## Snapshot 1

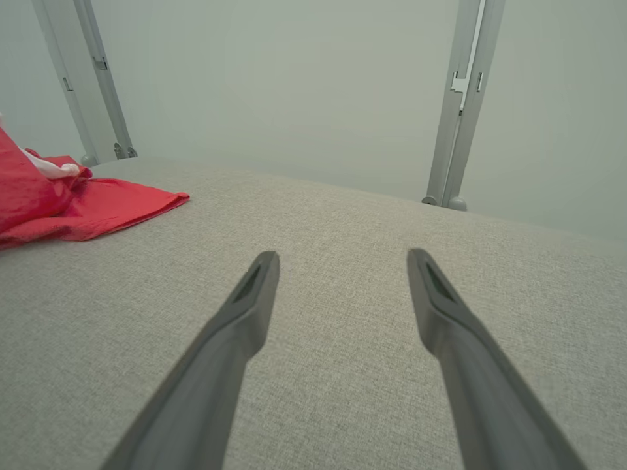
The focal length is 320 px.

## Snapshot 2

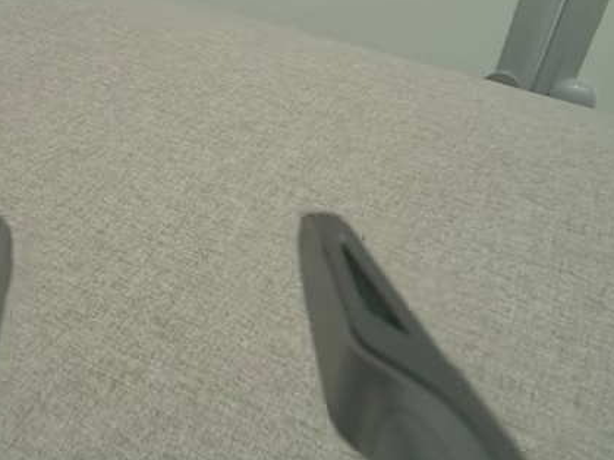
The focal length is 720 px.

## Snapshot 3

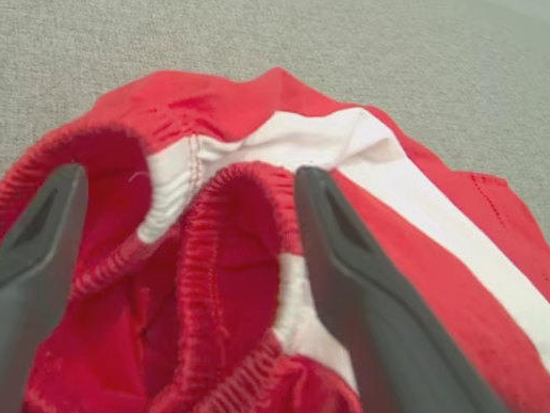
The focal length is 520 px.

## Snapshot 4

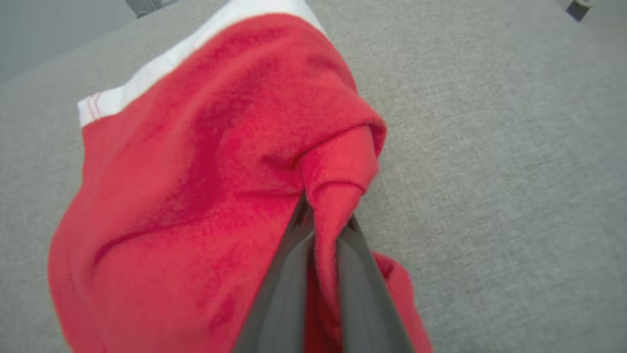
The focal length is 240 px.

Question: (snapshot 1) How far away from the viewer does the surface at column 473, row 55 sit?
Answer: The surface at column 473, row 55 is at a depth of 0.554 meters.

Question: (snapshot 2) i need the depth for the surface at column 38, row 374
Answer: From where the picture was taken, the surface at column 38, row 374 is about 0.203 meters away.

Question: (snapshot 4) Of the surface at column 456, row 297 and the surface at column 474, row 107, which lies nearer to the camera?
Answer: Of the surface at column 456, row 297 and the surface at column 474, row 107, the one in front from the camera's view is the surface at column 456, row 297.

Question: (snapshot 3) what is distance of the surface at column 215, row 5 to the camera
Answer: The estimated depth of the surface at column 215, row 5 from the camera is 0.279 meters.

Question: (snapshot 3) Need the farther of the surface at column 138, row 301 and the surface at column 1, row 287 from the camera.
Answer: Measured from the camera, the farther of the surface at column 138, row 301 and the surface at column 1, row 287 is the surface at column 138, row 301.

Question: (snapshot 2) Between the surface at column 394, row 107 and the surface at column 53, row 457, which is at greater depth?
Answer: When the surface at column 394, row 107 and the surface at column 53, row 457 are compared by camera distance, the farther is the surface at column 394, row 107.

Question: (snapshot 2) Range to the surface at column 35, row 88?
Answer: The surface at column 35, row 88 appears at a camera distance of 0.330 meters.

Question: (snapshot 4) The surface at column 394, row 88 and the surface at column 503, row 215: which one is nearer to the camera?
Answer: In the comparison between the surface at column 394, row 88 and the surface at column 503, row 215, the closer to the camera is the surface at column 503, row 215.

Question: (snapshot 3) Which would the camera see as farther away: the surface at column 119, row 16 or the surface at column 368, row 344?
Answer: From the camera's viewpoint, the farther of the surface at column 119, row 16 and the surface at column 368, row 344 is the surface at column 119, row 16.

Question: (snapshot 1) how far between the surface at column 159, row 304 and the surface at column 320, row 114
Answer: Straight-line distance, the surface at column 159, row 304 to the surface at column 320, row 114: 0.577 meters.

